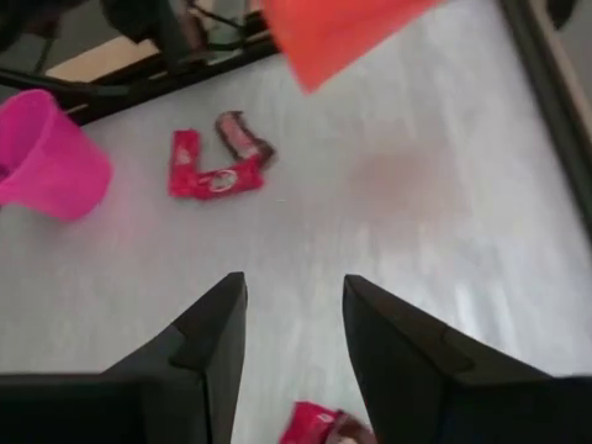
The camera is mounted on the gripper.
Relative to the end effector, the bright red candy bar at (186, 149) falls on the left.
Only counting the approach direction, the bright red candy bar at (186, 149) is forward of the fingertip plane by 383 millimeters.
